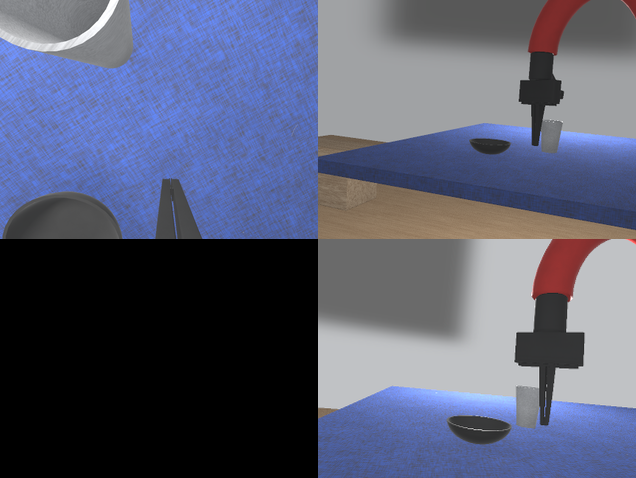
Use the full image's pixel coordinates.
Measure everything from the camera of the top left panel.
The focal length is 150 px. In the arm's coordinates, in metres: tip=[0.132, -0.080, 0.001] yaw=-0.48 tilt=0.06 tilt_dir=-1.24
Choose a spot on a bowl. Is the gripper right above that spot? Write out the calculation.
Bowl: pixel (63, 218)
Going straight down, the gripper lands at: (167, 166)
Gap right in the picture ≈ -0.119 m
Gap up in the picture ≈ -0.062 m
Picture right, in the arm's axes = (cos(yaw), sin(yaw)) = (cos(-0.48), sin(-0.48)) = (0.887, -0.462)
Picture up, in the arm's axes = (-sin(yaw), cos(yaw)) = (0.462, 0.887)
Move = gap right × picture right + gap up × picture up = -0.119 × (0.887, -0.462) + (-0.062) × (0.462, 0.887) = (-0.134, 0.000) m
Target = tip + move = (0.132, -0.080) + (-0.134, 0.000) = (-0.002, -0.080) m
Distance to move = √((-0.134)² + 0.000²) = 0.134 m
Lined up (within 0.02 m)? 0.134 ≥ 0.02, so no
